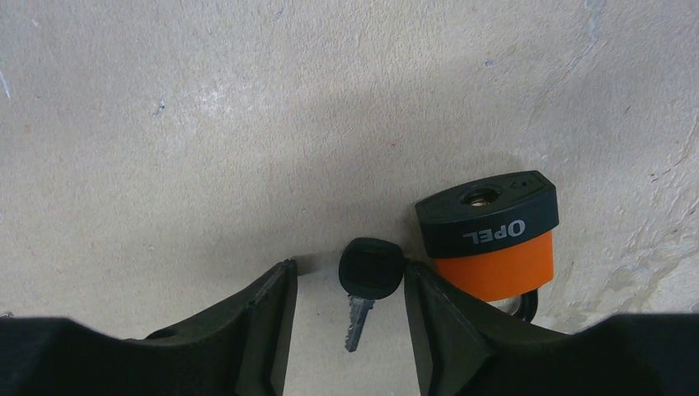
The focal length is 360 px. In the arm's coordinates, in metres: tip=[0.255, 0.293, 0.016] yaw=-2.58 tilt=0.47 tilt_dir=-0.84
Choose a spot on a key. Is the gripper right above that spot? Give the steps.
Key: at (372, 260)
Going straight down, the gripper lands at: (351, 266)
Gap right in the image: about 0.008 m
Gap up in the image: about 0.004 m
Image right, in the arm's axes = (cos(yaw), sin(yaw)) = (cos(-2.58), sin(-2.58)) = (-0.846, -0.533)
Image up, in the arm's axes = (-sin(yaw), cos(yaw)) = (0.533, -0.846)
Move = gap right * image right + gap up * image up = 0.008 * (-0.846, -0.533) + 0.004 * (0.533, -0.846) = (-0.005, -0.008) m
Goal = tip + move = (0.255, 0.293) + (-0.005, -0.008) = (0.250, 0.285) m
Length of the move = sqrt((-0.005)^2 + (-0.008)^2) = 0.009 m
Lined up (within 0.02 m)? 0.009 < 0.02, so yes
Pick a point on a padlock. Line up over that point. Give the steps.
Padlock: at (489, 220)
Going straight down, the gripper lands at: (351, 266)
Gap right in the image: about 0.047 m
Gap up in the image: about 0.031 m
Image right, in the arm's axes = (cos(yaw), sin(yaw)) = (cos(-2.58), sin(-2.58)) = (-0.846, -0.533)
Image up, in the arm's axes = (-sin(yaw), cos(yaw)) = (0.533, -0.846)
Move = gap right * image right + gap up * image up = 0.047 * (-0.846, -0.533) + 0.031 * (0.533, -0.846) = (-0.023, -0.051) m
Goal = tip + move = (0.255, 0.293) + (-0.023, -0.051) = (0.232, 0.242) m
Length of the move = sqrt((-0.023)^2 + (-0.051)^2) = 0.056 m
Lined up to begin with (within 0.02 m)? 0.056 >= 0.02, so no
